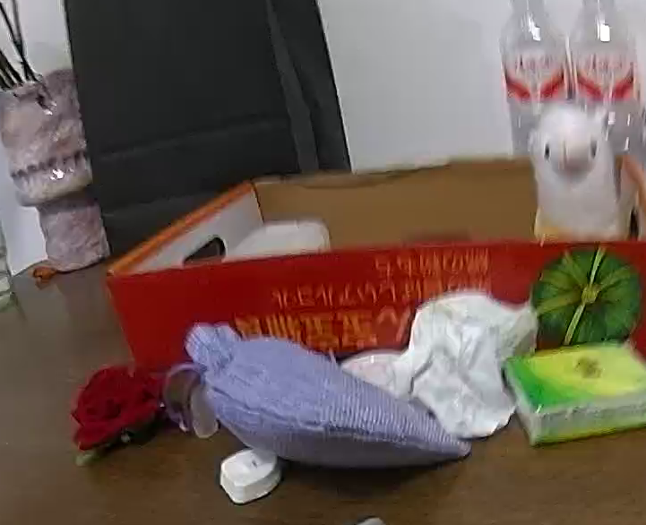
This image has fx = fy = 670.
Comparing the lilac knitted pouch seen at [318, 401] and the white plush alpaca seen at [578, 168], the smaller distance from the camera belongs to the lilac knitted pouch.
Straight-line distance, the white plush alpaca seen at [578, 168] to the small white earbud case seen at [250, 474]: 246 millimeters.
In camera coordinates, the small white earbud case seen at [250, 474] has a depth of 273 millimeters.
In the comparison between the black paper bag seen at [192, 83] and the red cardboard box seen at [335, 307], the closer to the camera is the red cardboard box.
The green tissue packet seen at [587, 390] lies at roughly 263 millimeters from the camera.
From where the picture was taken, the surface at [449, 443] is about 262 millimeters away.
